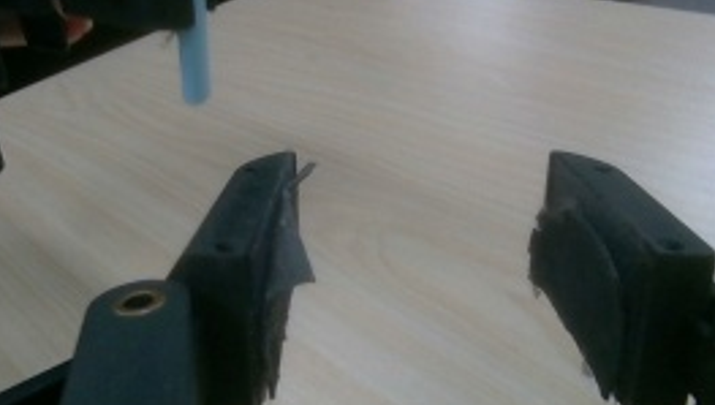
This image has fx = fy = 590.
Tell me how far into the scene the toothbrush near <194, 58> sits, measured from the camera.
1) 25.2 cm
2) 17.9 cm
3) 35.5 cm
4) 12.7 cm
Answer: 2
Say whether the spot at <270, 39> sits closer to the lens than the spot at <430, 237> does.
1) Yes
2) No
Answer: 2
Please compute the straight-line distance between the spot at <115, 194> and the toothbrush near <194, 58>.
1) 20.0 cm
2) 5.3 cm
3) 10.3 cm
Answer: 1
what is distance of the spot at <23, 28> to the camera
1) 38.6 cm
2) 23.1 cm
Answer: 2
Looking at this photo, would you say the spot at <460, 139> is nearer to the camera than the spot at <371, 346>?
1) No
2) Yes
Answer: 1
